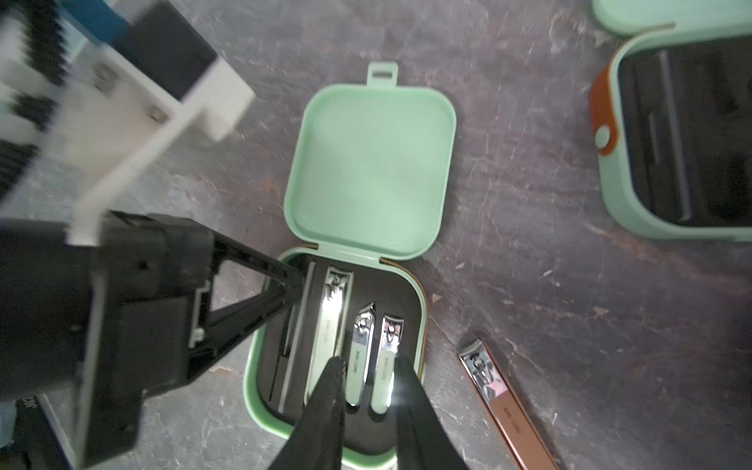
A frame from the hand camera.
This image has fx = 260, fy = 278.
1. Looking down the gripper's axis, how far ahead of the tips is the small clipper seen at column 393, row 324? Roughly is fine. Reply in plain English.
It's 0.07 meters.
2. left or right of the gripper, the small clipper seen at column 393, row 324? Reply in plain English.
Going by the photo, right.
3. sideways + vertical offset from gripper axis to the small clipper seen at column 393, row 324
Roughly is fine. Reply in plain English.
It's 0.01 meters right and 0.04 meters down.
